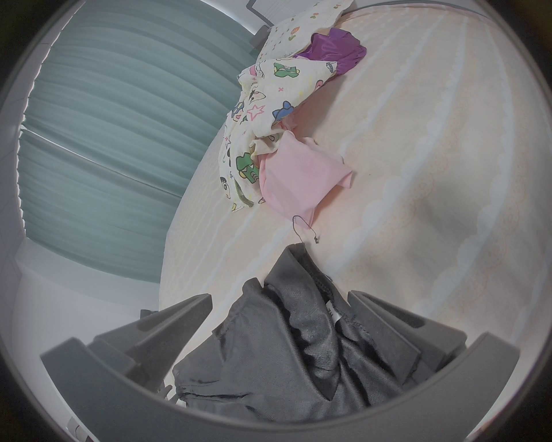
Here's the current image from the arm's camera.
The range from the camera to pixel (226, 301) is 8.9 inches.
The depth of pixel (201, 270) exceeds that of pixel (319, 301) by 9.0 inches.
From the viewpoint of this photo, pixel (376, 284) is 3.8 inches away.
